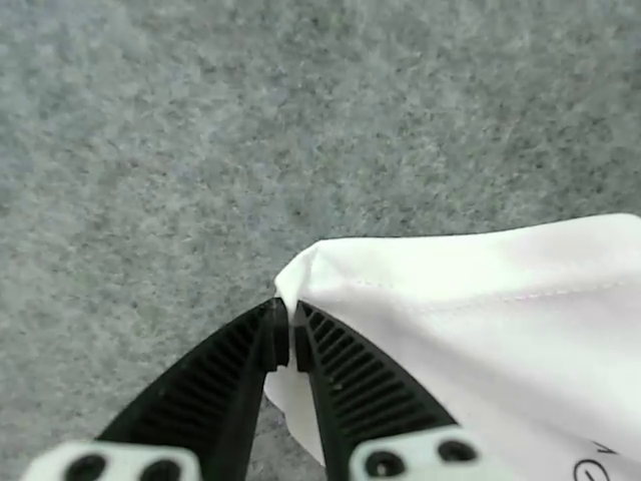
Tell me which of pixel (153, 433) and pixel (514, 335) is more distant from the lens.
Pixel (514, 335).
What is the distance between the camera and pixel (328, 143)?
Pixel (328, 143) sits about 11.2 centimeters away.
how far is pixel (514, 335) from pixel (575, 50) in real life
6.9 centimeters or so.
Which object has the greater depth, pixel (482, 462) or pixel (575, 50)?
Probably pixel (575, 50).
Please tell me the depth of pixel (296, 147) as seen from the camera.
Its depth is about 11.3 centimeters.
